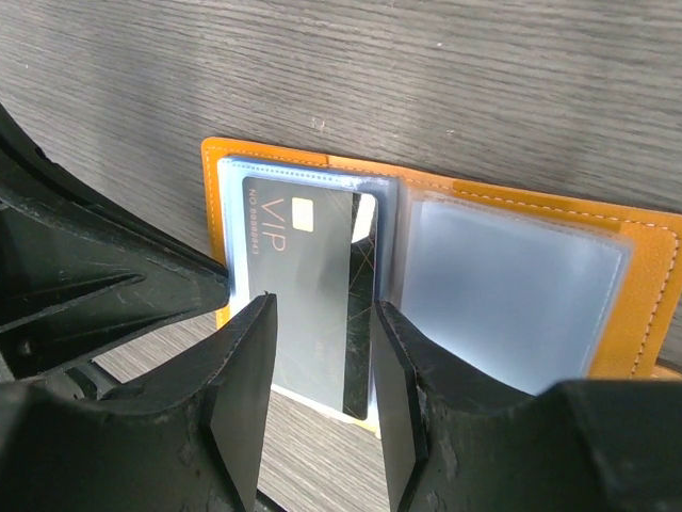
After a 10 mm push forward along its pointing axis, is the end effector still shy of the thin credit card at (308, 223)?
yes
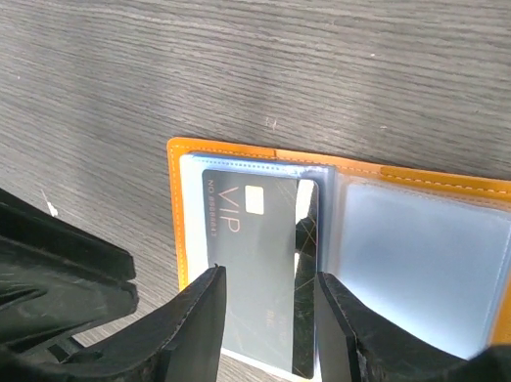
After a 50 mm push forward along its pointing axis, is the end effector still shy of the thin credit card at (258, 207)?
no
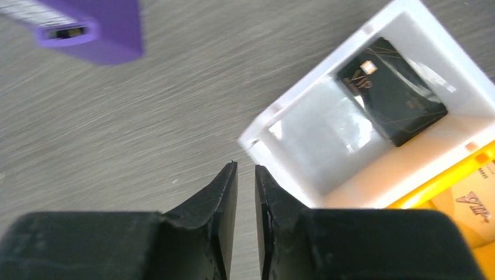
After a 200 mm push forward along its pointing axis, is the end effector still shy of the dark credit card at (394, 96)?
no
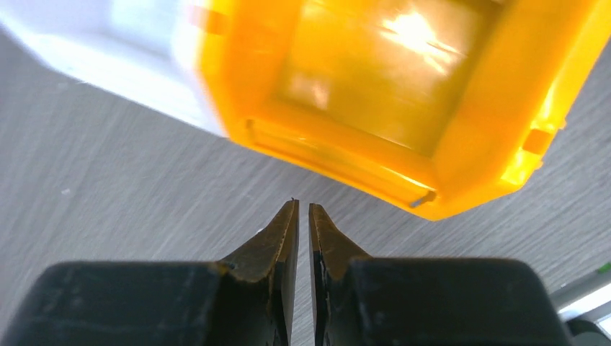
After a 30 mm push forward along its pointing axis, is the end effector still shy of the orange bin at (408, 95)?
yes
